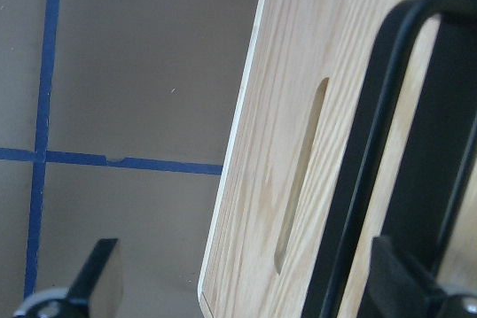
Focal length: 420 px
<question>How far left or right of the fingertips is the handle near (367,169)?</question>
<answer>Probably 3.9 centimeters right.</answer>
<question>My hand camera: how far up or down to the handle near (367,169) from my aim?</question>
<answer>You need 3.6 centimeters up.</answer>
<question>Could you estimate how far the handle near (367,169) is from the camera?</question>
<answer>About 13.7 centimeters from the camera.</answer>
